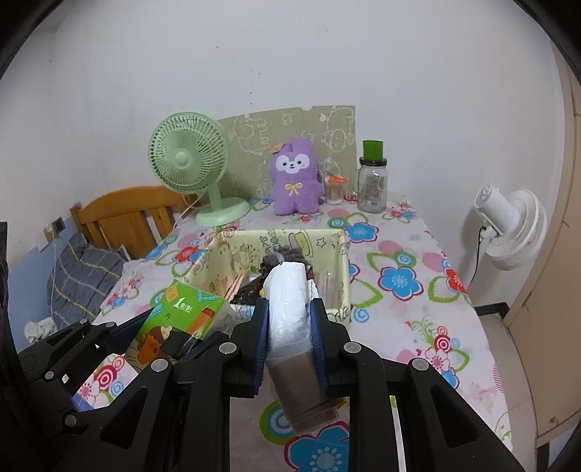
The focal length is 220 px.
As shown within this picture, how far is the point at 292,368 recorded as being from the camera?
0.089 m

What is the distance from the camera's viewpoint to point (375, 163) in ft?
1.587

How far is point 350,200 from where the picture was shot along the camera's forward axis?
63.7cm

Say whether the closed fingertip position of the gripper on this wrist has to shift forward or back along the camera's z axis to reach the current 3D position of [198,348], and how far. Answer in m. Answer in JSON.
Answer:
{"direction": "back", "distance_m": 0.024}

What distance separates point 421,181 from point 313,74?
0.472 m

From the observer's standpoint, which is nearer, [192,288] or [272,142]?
[192,288]

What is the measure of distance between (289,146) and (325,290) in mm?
455

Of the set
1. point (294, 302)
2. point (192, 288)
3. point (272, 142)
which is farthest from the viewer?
point (272, 142)

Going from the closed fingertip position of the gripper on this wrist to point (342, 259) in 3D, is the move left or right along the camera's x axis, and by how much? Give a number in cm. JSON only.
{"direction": "right", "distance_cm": 6.2}

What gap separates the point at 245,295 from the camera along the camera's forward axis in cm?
29.4

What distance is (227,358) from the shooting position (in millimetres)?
72

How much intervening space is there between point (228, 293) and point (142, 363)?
0.241 meters

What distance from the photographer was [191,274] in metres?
0.268

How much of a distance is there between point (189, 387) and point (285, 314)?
0.195 feet

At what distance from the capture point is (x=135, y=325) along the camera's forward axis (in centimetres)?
11.8

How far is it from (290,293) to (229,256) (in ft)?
0.856

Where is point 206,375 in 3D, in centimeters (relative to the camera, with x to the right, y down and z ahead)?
(-2.7, 4.2, 6.2)

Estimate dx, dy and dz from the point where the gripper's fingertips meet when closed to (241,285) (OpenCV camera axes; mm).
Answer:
(-80, 24, 235)

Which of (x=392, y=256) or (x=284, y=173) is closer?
(x=392, y=256)

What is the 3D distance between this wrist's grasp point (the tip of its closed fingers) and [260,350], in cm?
4.9

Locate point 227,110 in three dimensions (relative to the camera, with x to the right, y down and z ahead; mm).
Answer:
(-190, -431, 582)

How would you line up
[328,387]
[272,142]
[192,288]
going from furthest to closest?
[272,142] > [192,288] > [328,387]

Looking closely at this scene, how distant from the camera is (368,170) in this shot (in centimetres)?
50.6

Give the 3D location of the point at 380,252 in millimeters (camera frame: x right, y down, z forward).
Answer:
(180, 8, 415)

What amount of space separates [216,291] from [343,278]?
0.189 meters

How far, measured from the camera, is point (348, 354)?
0.073 meters

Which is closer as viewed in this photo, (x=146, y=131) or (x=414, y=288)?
(x=414, y=288)
